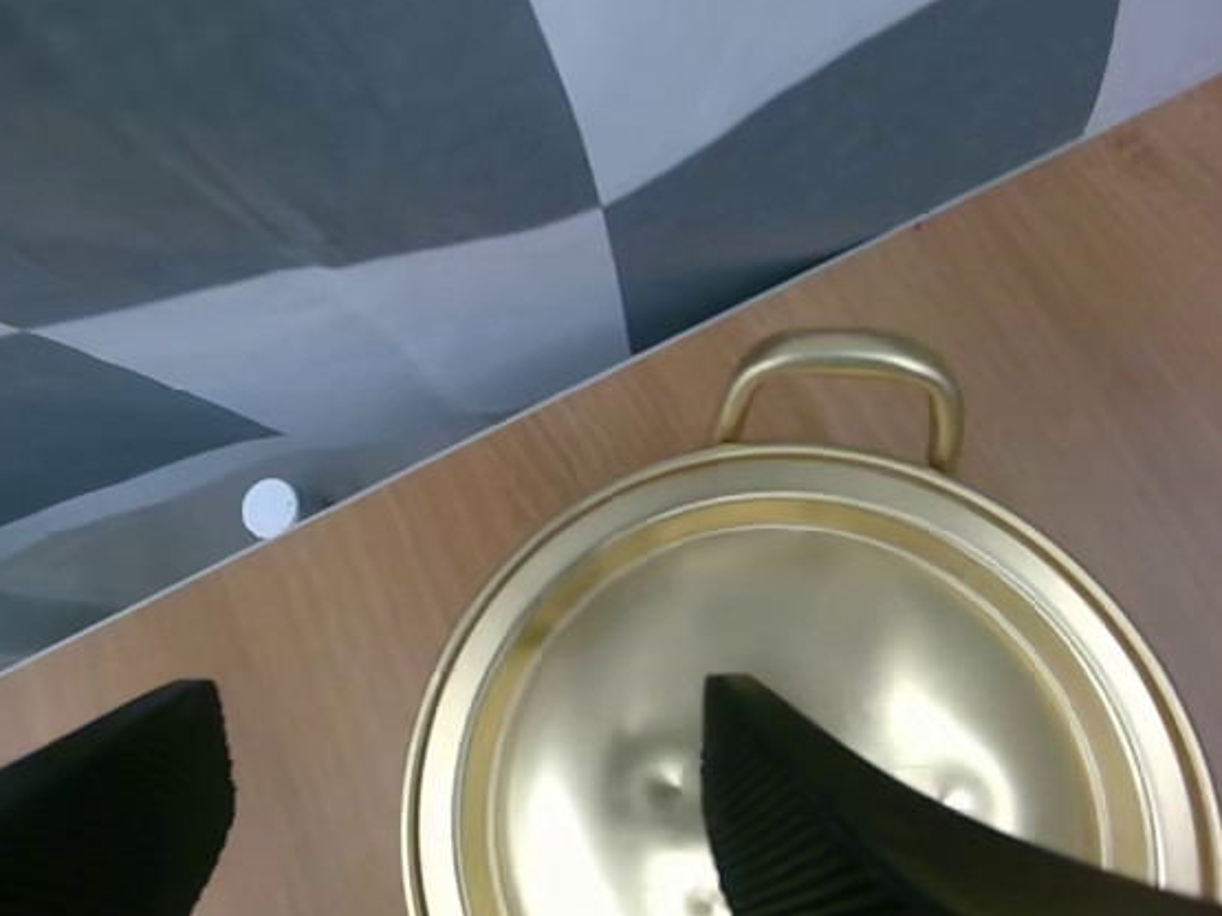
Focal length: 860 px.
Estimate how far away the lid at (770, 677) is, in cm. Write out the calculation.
Physical size ≈ 16.0 cm
Edge pixels: (409, 770), (1102, 592)
Size in pixels = sqrt((1102 - 409)^2 + (770 - 592)^2) = 715 px
Depth = focal length * physical size / size in pixels = 860 * 16.0 / 715 = 19.2 cm
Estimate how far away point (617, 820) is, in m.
0.198
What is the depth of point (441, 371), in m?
0.311
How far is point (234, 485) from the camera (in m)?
0.403
